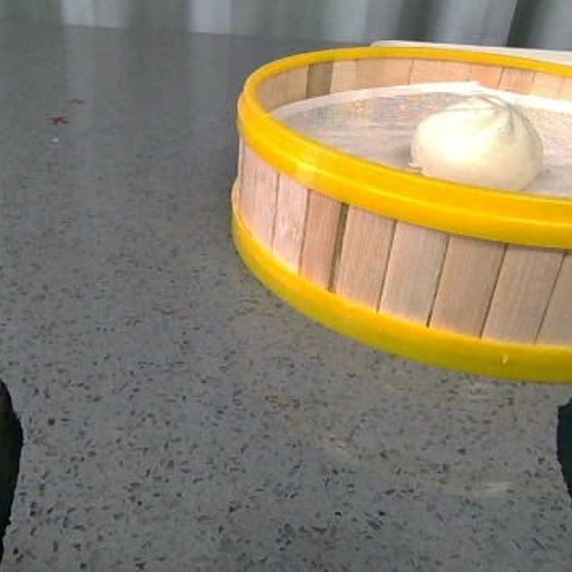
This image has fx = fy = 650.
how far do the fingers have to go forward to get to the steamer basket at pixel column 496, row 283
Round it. 0.10 m.
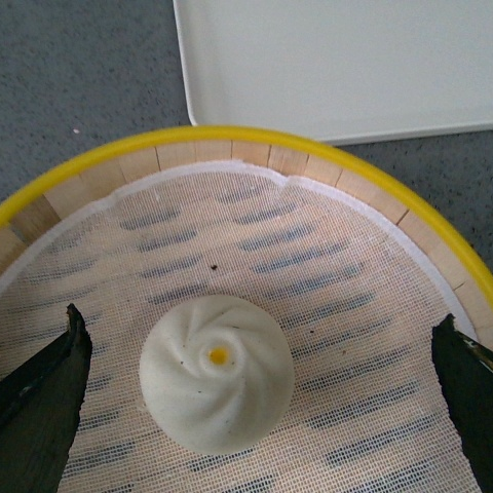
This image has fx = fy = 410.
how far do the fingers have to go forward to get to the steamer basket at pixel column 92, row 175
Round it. 0.09 m.
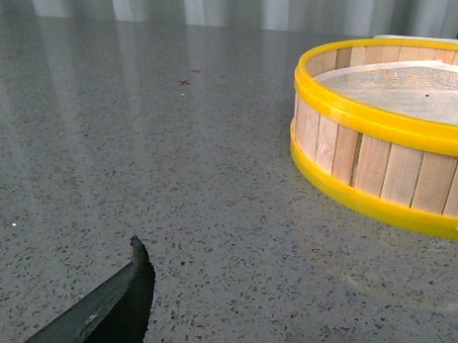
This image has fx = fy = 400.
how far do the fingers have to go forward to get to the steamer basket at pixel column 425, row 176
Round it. 0.11 m.
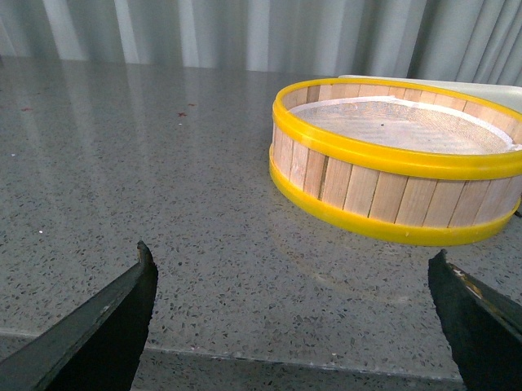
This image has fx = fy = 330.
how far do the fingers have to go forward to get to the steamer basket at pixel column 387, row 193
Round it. 0.11 m.
